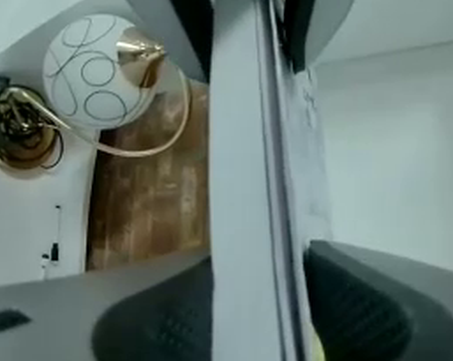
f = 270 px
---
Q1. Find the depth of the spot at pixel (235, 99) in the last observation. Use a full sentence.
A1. The camera's distance to the spot at pixel (235, 99) in the last observation comes out to 98mm.

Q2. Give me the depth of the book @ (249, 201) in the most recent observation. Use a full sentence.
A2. From the lens, the book @ (249, 201) in the most recent observation is about 96mm away.

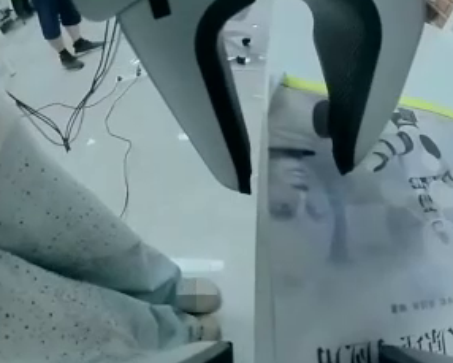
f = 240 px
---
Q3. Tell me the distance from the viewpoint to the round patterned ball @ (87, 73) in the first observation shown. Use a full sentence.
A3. The depth of the round patterned ball @ (87, 73) in the first observation shown is 245mm.

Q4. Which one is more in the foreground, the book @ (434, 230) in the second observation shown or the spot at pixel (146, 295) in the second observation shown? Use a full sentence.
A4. Between the book @ (434, 230) in the second observation shown and the spot at pixel (146, 295) in the second observation shown, the one closer to the camera is the book @ (434, 230) in the second observation shown.

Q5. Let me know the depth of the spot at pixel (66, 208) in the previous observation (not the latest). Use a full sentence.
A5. Looking through the camera, the spot at pixel (66, 208) in the previous observation (not the latest) is about 513mm away.

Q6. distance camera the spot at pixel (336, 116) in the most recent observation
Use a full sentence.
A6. The range from the camera to the spot at pixel (336, 116) in the most recent observation is 103mm.

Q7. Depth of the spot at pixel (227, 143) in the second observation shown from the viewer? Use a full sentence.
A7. The camera's distance to the spot at pixel (227, 143) in the second observation shown comes out to 103mm.

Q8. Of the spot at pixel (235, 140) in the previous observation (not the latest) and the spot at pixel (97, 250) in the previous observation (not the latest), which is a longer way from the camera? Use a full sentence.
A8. Between the spot at pixel (235, 140) in the previous observation (not the latest) and the spot at pixel (97, 250) in the previous observation (not the latest), the one lying at greater depth is the spot at pixel (97, 250) in the previous observation (not the latest).

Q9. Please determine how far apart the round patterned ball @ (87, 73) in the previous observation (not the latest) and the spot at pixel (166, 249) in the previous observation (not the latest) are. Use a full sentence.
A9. The distance of the round patterned ball @ (87, 73) in the previous observation (not the latest) from the spot at pixel (166, 249) in the previous observation (not the latest) is about 328mm.

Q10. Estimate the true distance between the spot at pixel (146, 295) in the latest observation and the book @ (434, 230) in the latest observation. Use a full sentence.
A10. Taking depth into account, the spot at pixel (146, 295) in the latest observation and the book @ (434, 230) in the latest observation are 695mm apart.

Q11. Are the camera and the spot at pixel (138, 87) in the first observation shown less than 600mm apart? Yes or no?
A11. yes

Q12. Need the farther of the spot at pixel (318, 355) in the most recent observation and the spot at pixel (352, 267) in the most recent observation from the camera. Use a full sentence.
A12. Depth comparison of the spot at pixel (318, 355) in the most recent observation and the spot at pixel (352, 267) in the most recent observation: the farther is the spot at pixel (352, 267) in the most recent observation.

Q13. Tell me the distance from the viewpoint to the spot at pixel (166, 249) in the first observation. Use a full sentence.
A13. The distance between the lens and the spot at pixel (166, 249) in the first observation is 486mm.

